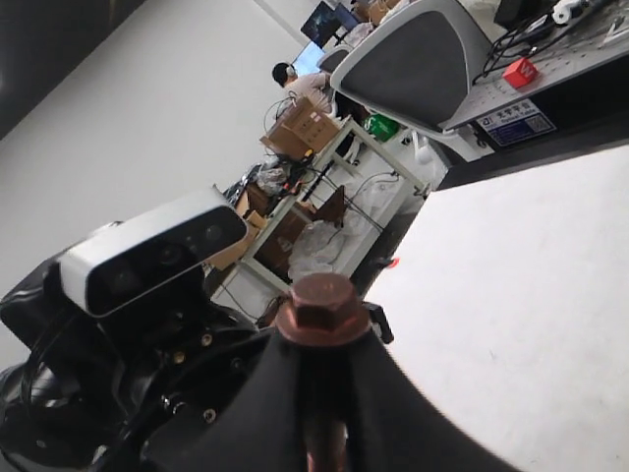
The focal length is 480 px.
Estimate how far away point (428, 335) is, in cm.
58.2
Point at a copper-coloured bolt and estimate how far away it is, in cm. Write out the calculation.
Position in the image: (324, 314)
Edge pixels: (283, 334), (356, 293)
Apparent span = √((356 − 283)² + (334 − 293)²) = 84 px
Actual span ≈ 1.7 cm
Distance = focal length × actual span ÷ apparent span = 480 × 1.7 ÷ 84 = 9.7 cm
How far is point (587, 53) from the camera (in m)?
0.62
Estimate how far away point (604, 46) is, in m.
0.60
